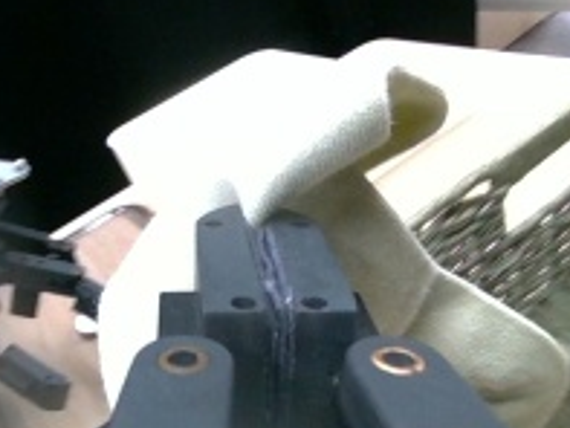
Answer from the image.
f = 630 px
[INFO] larger camera distance point (56,328) or point (296,241): point (56,328)
[INFO] range point (559,377) to point (296,241) (millimeters): 75
[INFO] point (160,93) or point (559,377) farther away: point (160,93)
[INFO] farther object (point (504,108) | point (195,380)): point (504,108)
